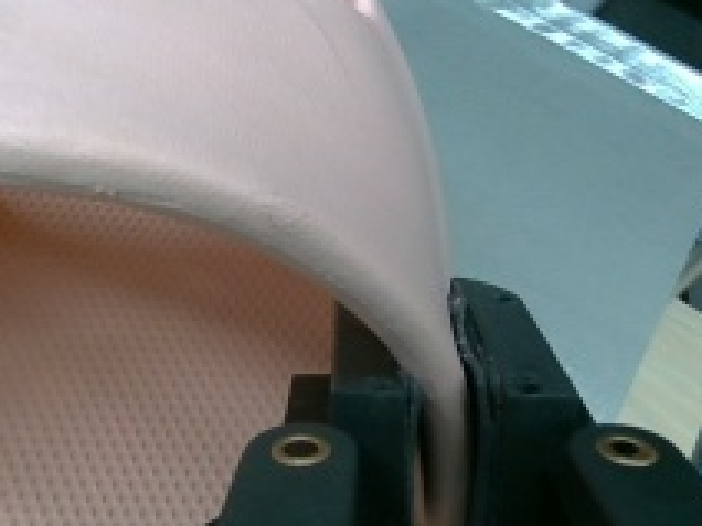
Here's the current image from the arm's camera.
Checking: how far is the spot at (x=508, y=64) from my camera right now?
(A) 27.1 cm
(B) 6.0 cm
(C) 12.8 cm
Answer: A
Checking: how far is the spot at (x=448, y=94) from my camera right now?
(A) 55.1 cm
(B) 26.2 cm
Answer: B
Checking: how far is the spot at (x=624, y=358) from my camera right now?
(A) 21.1 cm
(B) 32.0 cm
(C) 13.9 cm
Answer: A
Checking: how far is the spot at (x=518, y=77) from my camera right now?
(A) 26.8 cm
(B) 45.3 cm
Answer: A
Checking: how far is the spot at (x=587, y=196) from my camera right now?
(A) 61.5 cm
(B) 24.4 cm
(C) 38.7 cm
(D) 97.6 cm
Answer: B
